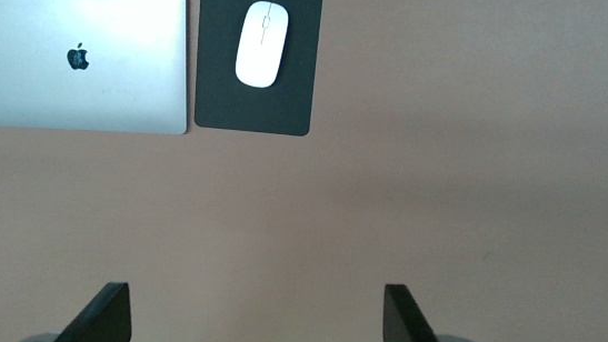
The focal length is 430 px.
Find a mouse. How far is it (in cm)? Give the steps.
Pixel: (263, 32)
Edges: (253, 87), (269, 3)
Size in pixels = sqrt((269 - 253)^2 + (87 - 3)^2) = 86 px
True size ≈ 11.2 cm
Distance from the camera = focal length * true size / size in pixels = 430 * 11.2 / 86 = 56.0 cm
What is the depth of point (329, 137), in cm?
61.3
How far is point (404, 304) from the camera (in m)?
0.133
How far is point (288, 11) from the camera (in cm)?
57.8
